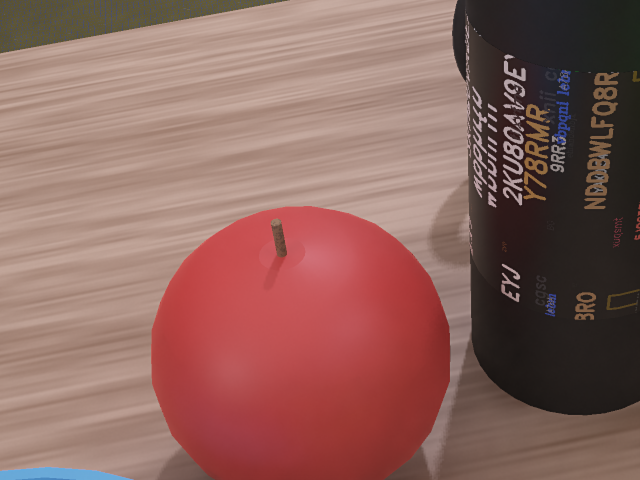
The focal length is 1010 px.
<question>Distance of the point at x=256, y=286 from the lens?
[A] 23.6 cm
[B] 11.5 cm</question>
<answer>A</answer>
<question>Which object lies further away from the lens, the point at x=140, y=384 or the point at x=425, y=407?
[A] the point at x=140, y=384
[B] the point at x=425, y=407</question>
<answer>A</answer>
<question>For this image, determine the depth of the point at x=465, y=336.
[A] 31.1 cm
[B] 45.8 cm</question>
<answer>A</answer>
